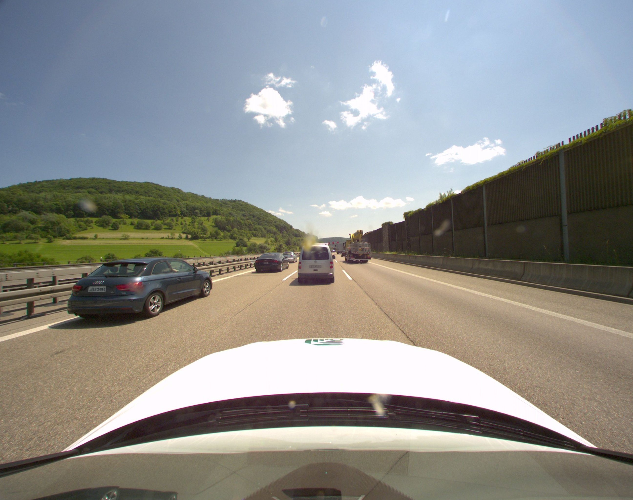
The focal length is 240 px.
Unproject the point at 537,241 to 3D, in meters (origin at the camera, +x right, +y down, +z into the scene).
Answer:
(10.62, -0.36, 11.62)

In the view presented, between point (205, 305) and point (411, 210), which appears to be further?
point (411, 210)

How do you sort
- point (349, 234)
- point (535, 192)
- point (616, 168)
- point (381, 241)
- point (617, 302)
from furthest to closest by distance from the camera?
point (381, 241) → point (349, 234) → point (535, 192) → point (616, 168) → point (617, 302)

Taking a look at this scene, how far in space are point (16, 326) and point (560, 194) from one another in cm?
1850

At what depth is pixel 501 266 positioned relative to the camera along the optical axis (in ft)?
37.1

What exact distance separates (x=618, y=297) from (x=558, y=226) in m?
5.20

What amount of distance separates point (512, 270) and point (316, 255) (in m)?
8.89

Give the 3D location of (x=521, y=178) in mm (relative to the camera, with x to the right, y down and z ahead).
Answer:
(10493, -3606, 12415)

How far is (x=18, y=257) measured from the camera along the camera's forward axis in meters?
47.1

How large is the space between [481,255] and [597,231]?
6976 mm

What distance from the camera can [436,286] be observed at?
9.51m

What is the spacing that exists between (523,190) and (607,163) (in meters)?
3.68

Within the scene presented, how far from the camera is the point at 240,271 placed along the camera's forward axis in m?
18.5

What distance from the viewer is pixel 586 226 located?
9.41 metres

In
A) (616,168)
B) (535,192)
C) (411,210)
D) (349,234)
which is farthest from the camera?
(349,234)

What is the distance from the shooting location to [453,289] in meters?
8.72

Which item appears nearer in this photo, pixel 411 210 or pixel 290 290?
pixel 290 290

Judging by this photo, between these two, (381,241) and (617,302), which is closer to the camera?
(617,302)

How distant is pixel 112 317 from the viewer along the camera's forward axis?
477 centimetres

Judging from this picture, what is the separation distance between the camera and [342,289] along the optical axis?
9.22m

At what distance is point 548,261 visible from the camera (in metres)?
10.5

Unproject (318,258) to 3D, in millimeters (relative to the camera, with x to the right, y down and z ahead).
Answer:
(-120, 421, 10682)

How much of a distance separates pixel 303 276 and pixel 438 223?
54.8ft
